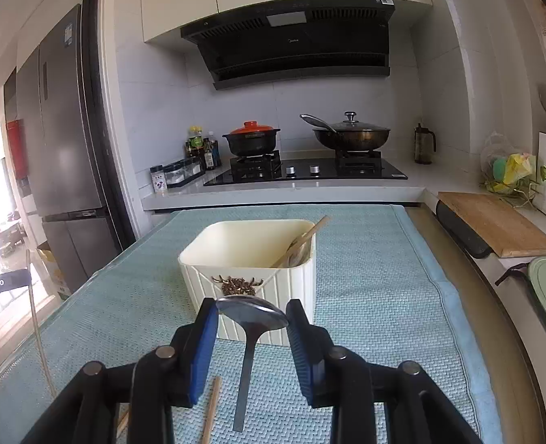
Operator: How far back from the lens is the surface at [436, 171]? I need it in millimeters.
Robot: 857 mm.
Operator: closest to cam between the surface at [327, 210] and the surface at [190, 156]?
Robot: The surface at [327, 210].
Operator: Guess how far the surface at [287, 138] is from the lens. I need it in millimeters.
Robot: 1257 mm.
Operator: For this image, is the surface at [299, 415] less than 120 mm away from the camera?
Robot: No.
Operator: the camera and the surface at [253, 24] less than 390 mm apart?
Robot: No.
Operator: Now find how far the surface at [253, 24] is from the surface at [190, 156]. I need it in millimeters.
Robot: 722 mm.
